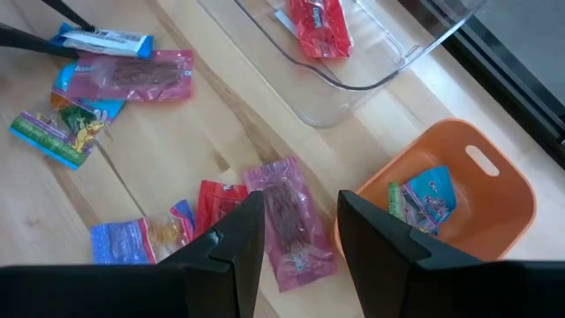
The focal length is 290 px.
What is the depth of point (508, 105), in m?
0.306
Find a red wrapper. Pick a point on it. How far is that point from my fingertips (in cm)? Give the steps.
Where the fingertips would meet: at (309, 207), depth ~ 10.9 cm
Red wrapper: at (316, 14), depth ~ 30.7 cm
Ahead = object depth - fingertip depth = 30.7 - 10.9 = 19.8 cm
Right of the fingertips ~ 2.7 cm
Down from the fingertips ~ -17.2 cm
Straight-line distance = sqrt(ahead**2 + right**2 + down**2) = sqrt(19.8**2 + 2.7**2 + (-17.2)**2) = 26.4 cm
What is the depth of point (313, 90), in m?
0.297
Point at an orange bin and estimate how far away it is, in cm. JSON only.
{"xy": [491, 219], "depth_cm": 24.9}
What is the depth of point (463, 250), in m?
0.243
